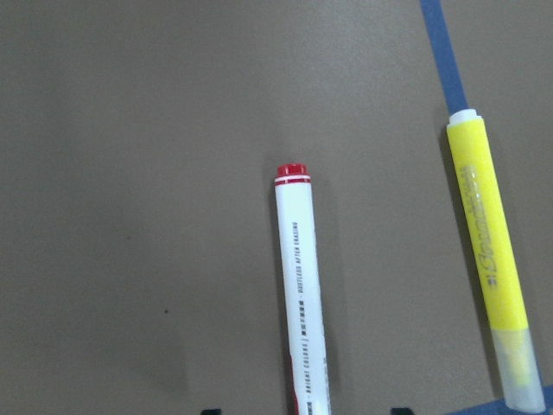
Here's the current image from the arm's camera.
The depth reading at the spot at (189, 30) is 185mm.
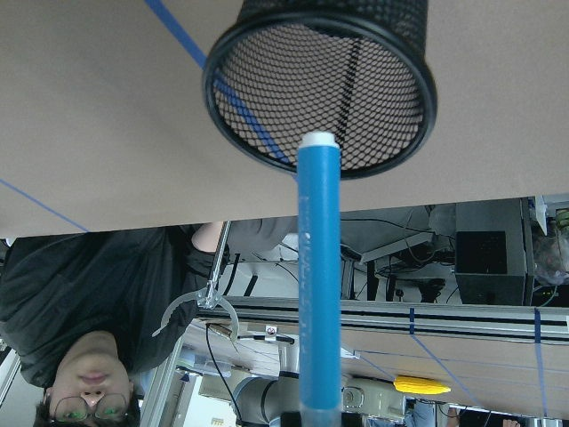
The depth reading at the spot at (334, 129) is 207mm.
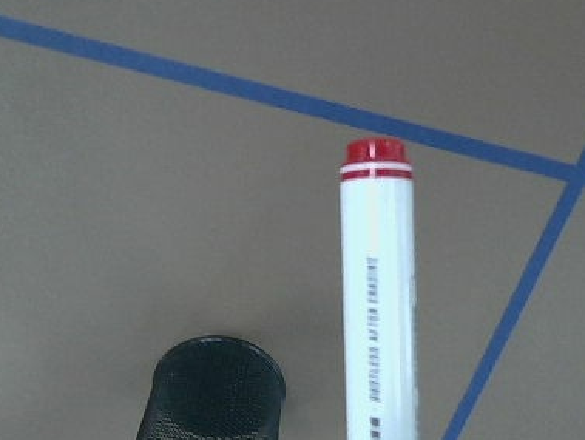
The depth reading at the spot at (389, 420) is 132mm.
